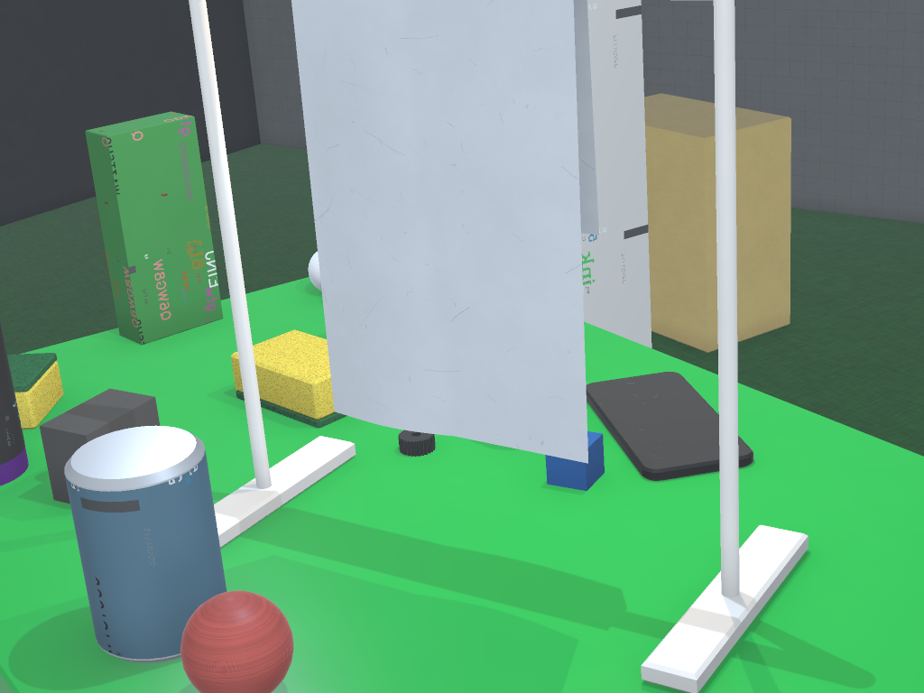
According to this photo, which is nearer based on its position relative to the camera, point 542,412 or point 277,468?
point 542,412

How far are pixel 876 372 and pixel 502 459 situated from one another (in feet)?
7.587

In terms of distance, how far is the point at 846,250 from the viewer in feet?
12.853

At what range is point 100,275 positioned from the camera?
4212mm

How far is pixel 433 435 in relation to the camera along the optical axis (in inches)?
39.81

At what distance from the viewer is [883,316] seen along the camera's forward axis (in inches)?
135.54

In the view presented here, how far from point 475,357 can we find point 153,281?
52.0 cm

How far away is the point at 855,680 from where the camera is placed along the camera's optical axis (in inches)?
28.54

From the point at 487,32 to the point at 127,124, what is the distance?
0.571 metres

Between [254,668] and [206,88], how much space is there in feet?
1.118

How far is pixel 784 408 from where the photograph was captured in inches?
40.71

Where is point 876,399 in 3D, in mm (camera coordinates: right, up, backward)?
(851, -108, -3006)

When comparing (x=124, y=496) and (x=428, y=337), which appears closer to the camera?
(x=124, y=496)

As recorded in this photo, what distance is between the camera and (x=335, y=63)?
79.5cm

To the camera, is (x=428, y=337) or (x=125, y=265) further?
(x=125, y=265)

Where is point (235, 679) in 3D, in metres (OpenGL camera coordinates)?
(-0.111, -0.163, -0.717)

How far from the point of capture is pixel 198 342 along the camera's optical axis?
4.105ft
